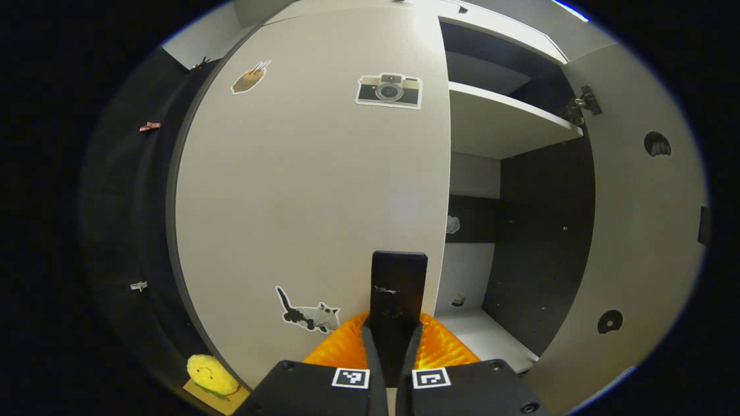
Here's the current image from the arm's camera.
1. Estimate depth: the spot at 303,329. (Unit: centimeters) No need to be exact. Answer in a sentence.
Relative to the camera, the spot at 303,329 sits at a depth of 15 centimeters.
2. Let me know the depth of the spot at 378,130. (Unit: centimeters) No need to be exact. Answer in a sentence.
The range from the camera to the spot at 378,130 is 15 centimeters.
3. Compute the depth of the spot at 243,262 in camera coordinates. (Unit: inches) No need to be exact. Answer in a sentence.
Along the camera's viewing axis, the spot at 243,262 is 6 inches out.
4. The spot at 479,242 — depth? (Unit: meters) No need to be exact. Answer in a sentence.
From where the picture was taken, the spot at 479,242 is about 0.45 meters away.
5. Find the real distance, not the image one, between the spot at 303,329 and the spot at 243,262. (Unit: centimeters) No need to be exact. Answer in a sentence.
The actual distance between the spot at 303,329 and the spot at 243,262 is close to 8 centimeters.
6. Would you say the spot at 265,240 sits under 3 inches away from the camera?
No
